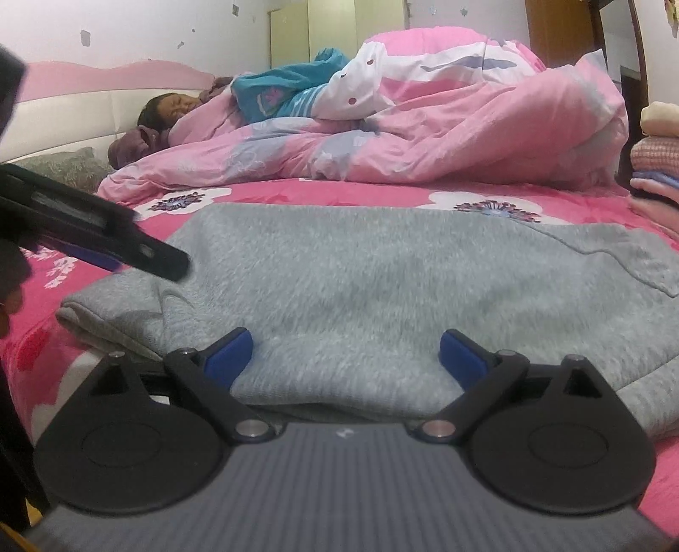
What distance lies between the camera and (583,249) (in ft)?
0.647

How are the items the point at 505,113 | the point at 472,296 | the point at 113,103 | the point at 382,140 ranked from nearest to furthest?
1. the point at 472,296
2. the point at 505,113
3. the point at 382,140
4. the point at 113,103

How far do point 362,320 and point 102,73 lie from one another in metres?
1.433

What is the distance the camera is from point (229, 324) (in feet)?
0.536

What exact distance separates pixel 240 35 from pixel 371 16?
3.039 feet

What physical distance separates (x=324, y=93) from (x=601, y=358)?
0.858 meters

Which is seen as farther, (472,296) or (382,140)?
(382,140)

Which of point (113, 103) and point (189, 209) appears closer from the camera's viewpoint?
point (189, 209)

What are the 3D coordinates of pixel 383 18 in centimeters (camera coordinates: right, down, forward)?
(27.0, -170.9, 176.1)

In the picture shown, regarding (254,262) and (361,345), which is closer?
(361,345)

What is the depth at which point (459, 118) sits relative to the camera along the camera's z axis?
0.575m

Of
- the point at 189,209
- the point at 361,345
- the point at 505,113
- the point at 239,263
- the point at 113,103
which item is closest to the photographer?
the point at 361,345

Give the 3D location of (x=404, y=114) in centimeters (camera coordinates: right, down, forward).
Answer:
(14.2, -35.3, 70.1)

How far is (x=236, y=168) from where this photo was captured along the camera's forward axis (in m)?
0.715

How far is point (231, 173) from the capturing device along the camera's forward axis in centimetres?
71.0

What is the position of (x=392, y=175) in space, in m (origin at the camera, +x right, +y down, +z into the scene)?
(0.091, -0.164, 0.589)

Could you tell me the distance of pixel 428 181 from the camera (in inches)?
23.77

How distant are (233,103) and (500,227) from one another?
0.982m

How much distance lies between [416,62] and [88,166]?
0.951 metres

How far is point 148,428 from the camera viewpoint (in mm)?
49

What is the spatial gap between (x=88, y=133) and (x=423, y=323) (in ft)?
4.266

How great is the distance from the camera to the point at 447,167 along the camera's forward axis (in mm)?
550

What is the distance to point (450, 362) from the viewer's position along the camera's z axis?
0.117 meters
